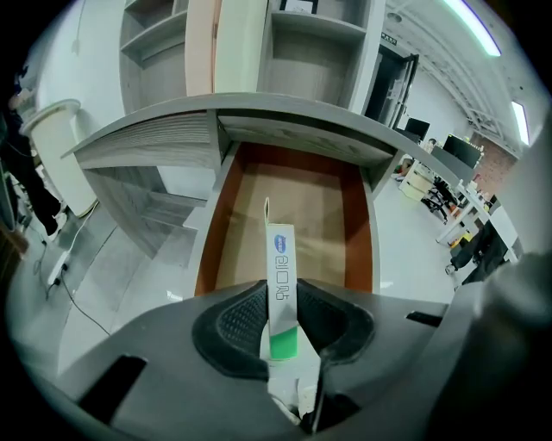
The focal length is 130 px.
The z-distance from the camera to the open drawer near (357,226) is 15 centimetres.
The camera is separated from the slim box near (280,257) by 11 centimetres.
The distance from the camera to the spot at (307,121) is 10 centimetres.
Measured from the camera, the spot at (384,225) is 55 centimetres away.
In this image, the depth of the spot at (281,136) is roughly 13 centimetres.
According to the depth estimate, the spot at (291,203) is 19 centimetres from the camera.
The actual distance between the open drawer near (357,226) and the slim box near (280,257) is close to 11 centimetres.
